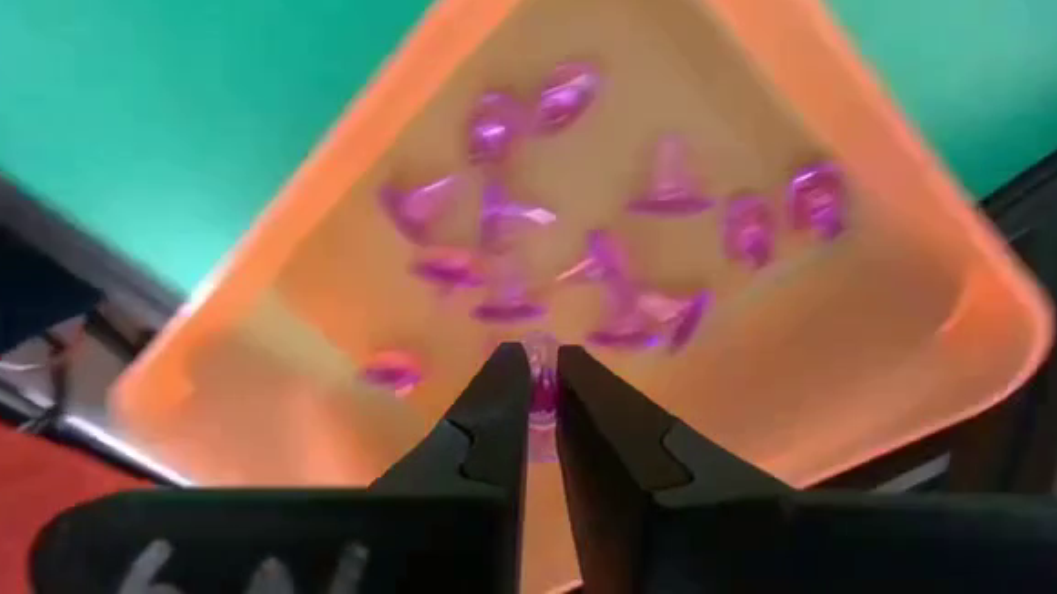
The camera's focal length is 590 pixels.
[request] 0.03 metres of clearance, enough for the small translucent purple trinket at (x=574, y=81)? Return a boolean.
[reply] True
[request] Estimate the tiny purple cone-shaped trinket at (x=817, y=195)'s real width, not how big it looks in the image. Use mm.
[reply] 14
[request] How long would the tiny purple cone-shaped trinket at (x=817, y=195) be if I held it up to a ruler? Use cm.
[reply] 2.0
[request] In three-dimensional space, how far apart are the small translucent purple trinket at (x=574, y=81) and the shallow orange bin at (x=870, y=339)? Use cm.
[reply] 10.5
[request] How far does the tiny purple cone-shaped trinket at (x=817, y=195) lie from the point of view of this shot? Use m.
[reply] 0.166
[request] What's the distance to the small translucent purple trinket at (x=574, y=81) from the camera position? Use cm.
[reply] 16.4
